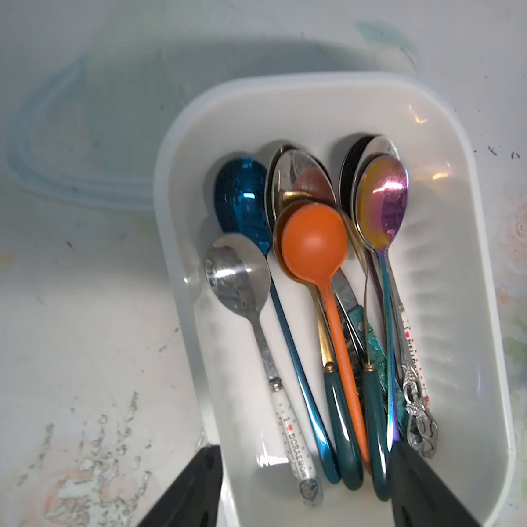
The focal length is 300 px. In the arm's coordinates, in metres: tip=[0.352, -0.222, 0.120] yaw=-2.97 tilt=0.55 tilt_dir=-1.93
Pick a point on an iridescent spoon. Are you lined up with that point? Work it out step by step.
Iridescent spoon: at (385, 196)
Spot straight below the gripper: (258, 359)
Gap right in the picture ≈ 0.076 m
Gap up in the picture ≈ 0.099 m
Picture right, in the arm's axes = (cos(yaw), sin(yaw)) = (cos(-2.97), sin(-2.97)) = (-0.985, -0.171)
Picture up, in the arm's axes = (-sin(yaw), cos(yaw)) = (0.171, -0.985)
Move = gap right × picture right + gap up × picture up = 0.076 × (-0.985, -0.171) + 0.099 × (0.171, -0.985) = (-0.058, -0.111) m
Goal = tip + move = (0.352, -0.222) + (-0.058, -0.111) = (0.294, -0.333) m
Length of the move = √((-0.058)² + (-0.111)²) = 0.125 m
Lined up (within 0.02 m)? 0.125 ≥ 0.02, so no
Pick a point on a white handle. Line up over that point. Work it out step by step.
White handle: at (232, 269)
Spot straight below the gripper: (258, 359)
Gap right in the picture ≈ -0.019 m
Gap up in the picture ≈ 0.055 m
Picture right, in the arm's axes = (cos(yaw), sin(yaw)) = (cos(-2.97), sin(-2.97)) = (-0.985, -0.171)
Picture up, in the arm's axes = (-sin(yaw), cos(yaw)) = (0.171, -0.985)
Move = gap right × picture right + gap up × picture up = -0.019 × (-0.985, -0.171) + 0.055 × (0.171, -0.985) = (0.028, -0.051) m
Goal = tip + move = (0.352, -0.222) + (0.028, -0.051) = (0.380, -0.273) m
Length of the move = √(0.028² + (-0.051)²) = 0.058 m
Already lined up (within 0.02 m)? 0.058 ≥ 0.02, so no
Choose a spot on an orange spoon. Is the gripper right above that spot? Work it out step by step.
Orange spoon: at (314, 242)
Spot straight below the gripper: (258, 359)
Gap right in the picture ≈ 0.030 m
Gap up in the picture ≈ 0.071 m
Picture right, in the arm's axes = (cos(yaw), sin(yaw)) = (cos(-2.97), sin(-2.97)) = (-0.985, -0.171)
Picture up, in the arm's axes = (-sin(yaw), cos(yaw)) = (0.171, -0.985)
Move = gap right × picture right + gap up × picture up = 0.030 × (-0.985, -0.171) + 0.071 × (0.171, -0.985) = (-0.017, -0.075) m
Goal = tip + move = (0.352, -0.222) + (-0.017, -0.075) = (0.335, -0.297) m
Length of the move = √((-0.017)² + (-0.075)²) = 0.077 m
Lined up (within 0.02 m)? 0.077 ≥ 0.02, so no
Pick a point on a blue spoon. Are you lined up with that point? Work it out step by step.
Blue spoon: at (240, 196)
Spot straight below the gripper: (258, 359)
Gap right in the picture ≈ -0.014 m
Gap up in the picture ≈ 0.095 m
Picture right, in the arm's axes = (cos(yaw), sin(yaw)) = (cos(-2.97), sin(-2.97)) = (-0.985, -0.171)
Picture up, in the arm's axes = (-sin(yaw), cos(yaw)) = (0.171, -0.985)
Move = gap right × picture right + gap up × picture up = -0.014 × (-0.985, -0.171) + 0.095 × (0.171, -0.985) = (0.030, -0.091) m
Goal = tip + move = (0.352, -0.222) + (0.030, -0.091) = (0.382, -0.313) m
Length of the move = √(0.030² + (-0.091)²) = 0.096 m
Lined up (within 0.02 m)? 0.096 ≥ 0.02, so no
